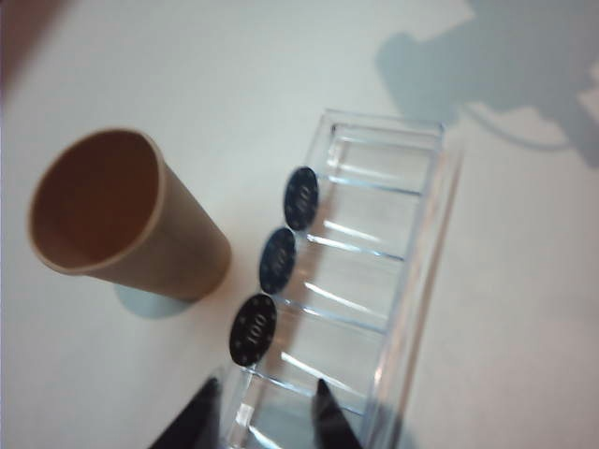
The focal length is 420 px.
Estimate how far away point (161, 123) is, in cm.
34.0
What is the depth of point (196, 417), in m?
0.081
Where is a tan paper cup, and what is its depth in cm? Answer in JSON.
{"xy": [115, 219], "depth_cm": 23.4}
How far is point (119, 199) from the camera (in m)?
0.234
